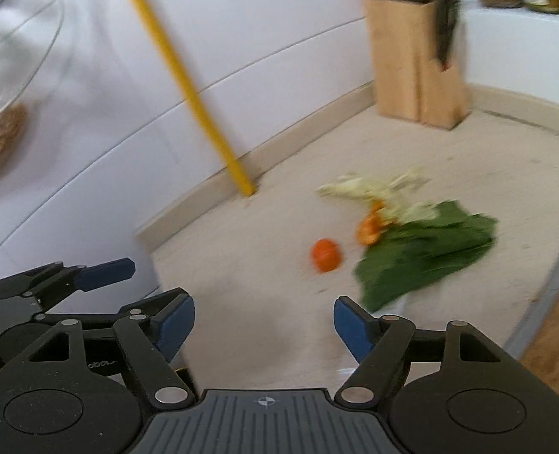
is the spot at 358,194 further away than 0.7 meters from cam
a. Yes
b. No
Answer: b
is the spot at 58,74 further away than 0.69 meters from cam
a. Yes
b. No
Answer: b
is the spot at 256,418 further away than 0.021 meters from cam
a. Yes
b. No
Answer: a
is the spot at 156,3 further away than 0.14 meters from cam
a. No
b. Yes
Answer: b
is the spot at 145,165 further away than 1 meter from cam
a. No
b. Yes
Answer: a
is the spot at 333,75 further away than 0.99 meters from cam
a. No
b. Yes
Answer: a
